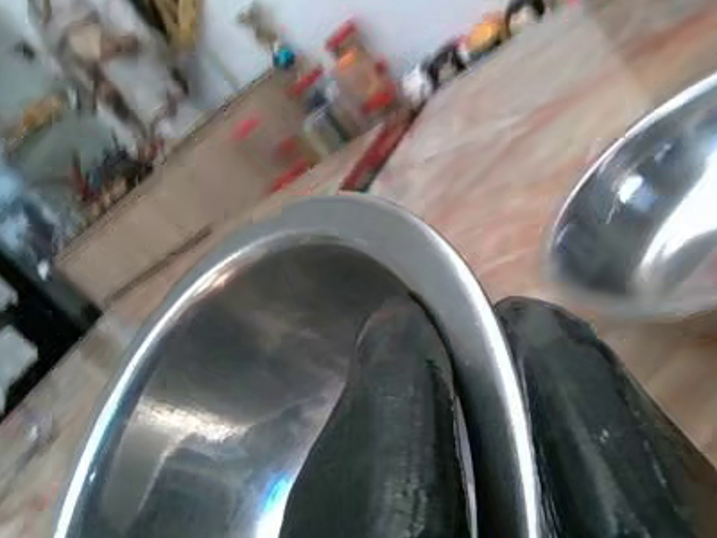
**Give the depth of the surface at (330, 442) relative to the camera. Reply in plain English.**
Somewhere near 6.8 centimeters.

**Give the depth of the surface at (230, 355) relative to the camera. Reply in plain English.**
Somewhere near 15.1 centimeters.

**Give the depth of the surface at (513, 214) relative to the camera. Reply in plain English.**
Somewhere near 51.0 centimeters.

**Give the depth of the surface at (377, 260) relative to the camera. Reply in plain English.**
Somewhere near 10.6 centimeters.

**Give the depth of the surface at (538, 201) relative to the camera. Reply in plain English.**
Somewhere near 50.0 centimeters.

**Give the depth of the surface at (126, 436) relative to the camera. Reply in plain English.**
Somewhere near 15.5 centimeters.

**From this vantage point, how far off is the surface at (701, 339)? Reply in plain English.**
Roughly 27.5 centimeters from the viewpoint.

